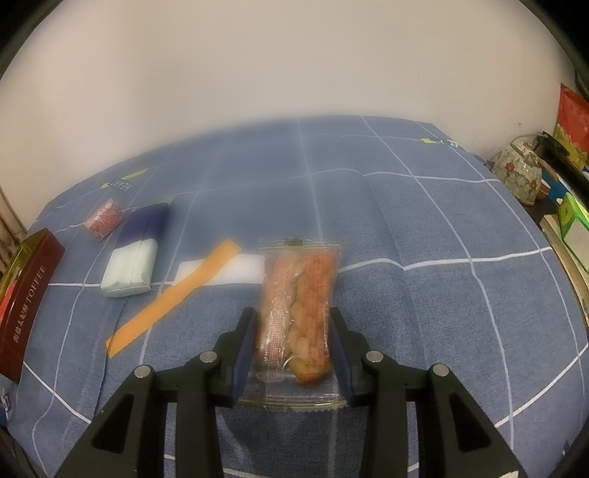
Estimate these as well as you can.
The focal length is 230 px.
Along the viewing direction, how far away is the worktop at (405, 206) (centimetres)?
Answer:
18.5
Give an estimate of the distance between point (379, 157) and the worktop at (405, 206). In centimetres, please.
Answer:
10.2
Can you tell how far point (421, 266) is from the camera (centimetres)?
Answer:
14.2
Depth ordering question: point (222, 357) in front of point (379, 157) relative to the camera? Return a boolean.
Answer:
True
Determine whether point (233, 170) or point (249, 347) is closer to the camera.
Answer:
point (249, 347)
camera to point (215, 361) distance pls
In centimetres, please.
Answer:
7.2
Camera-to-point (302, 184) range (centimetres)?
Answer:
22.0
